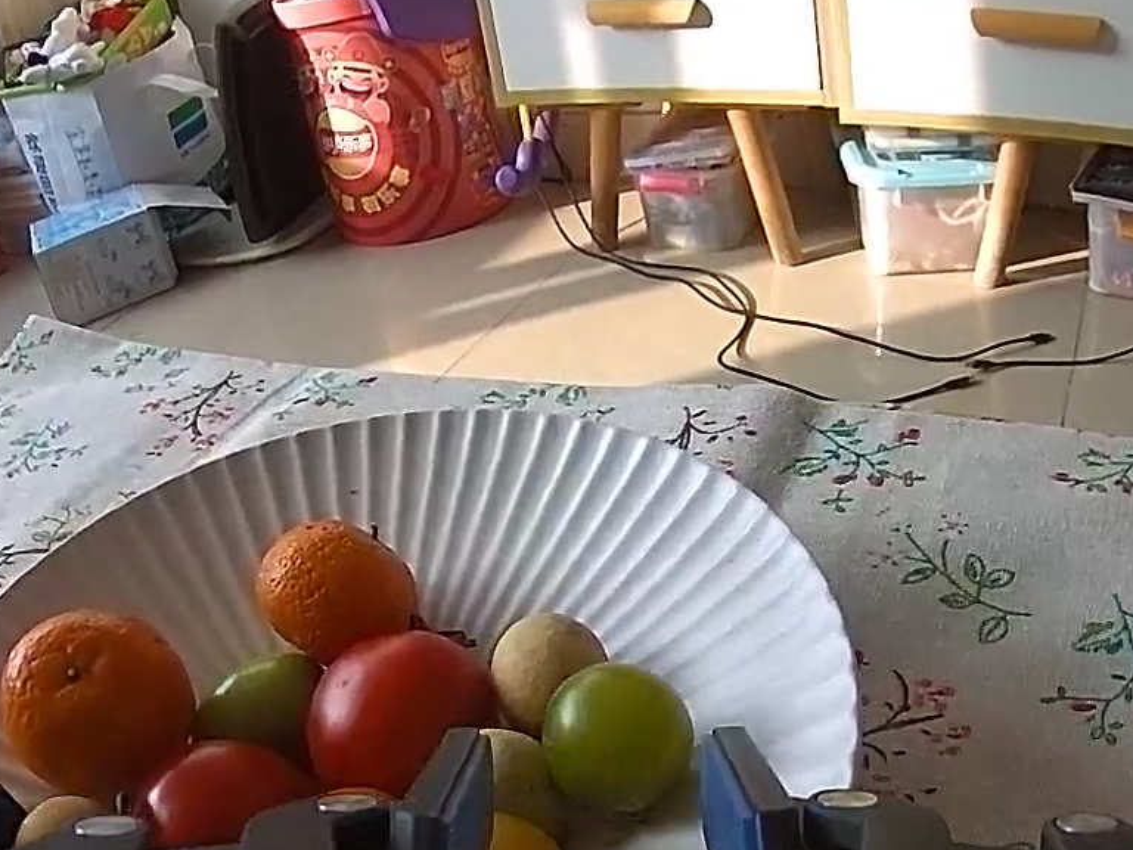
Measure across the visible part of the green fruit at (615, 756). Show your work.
True size ≈ 2.8 cm
Opposite edges: (607, 816), (629, 664)
Size in pixels = √((629 − 607)² + (816 − 664)²) = 154 px
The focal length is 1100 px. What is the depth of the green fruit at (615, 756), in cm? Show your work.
Distance from the camera = focal length × true size / size in pixels = 1100 × 2.8 / 154 = 20.0 cm
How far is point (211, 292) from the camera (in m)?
1.371
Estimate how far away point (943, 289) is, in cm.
107.6
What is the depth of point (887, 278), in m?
1.112
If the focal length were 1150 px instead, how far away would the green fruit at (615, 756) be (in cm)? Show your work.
Distance from the camera = focal length × true size / size in pixels = 1150 × 2.8 / 154 = 20.9 cm
